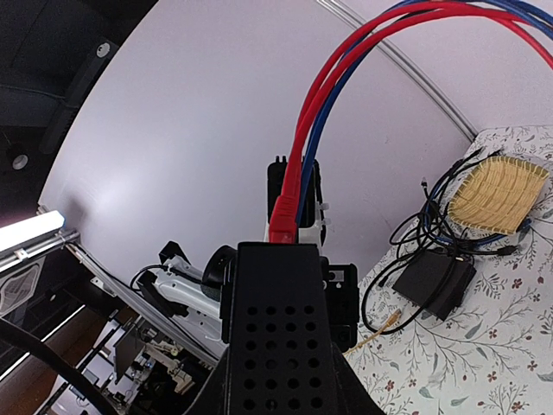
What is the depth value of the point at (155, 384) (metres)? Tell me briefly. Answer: 3.02 m or so.
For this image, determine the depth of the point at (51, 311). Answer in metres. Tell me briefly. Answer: I'd say 3.78 m.
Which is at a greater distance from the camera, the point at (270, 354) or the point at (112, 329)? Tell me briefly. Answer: That would be the point at (112, 329).
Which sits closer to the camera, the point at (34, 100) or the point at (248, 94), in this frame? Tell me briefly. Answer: The point at (248, 94) is nearer the lens.
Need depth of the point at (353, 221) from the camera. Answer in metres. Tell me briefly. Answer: 0.76 m.
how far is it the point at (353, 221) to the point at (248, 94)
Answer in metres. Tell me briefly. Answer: It comes to 0.43 m.
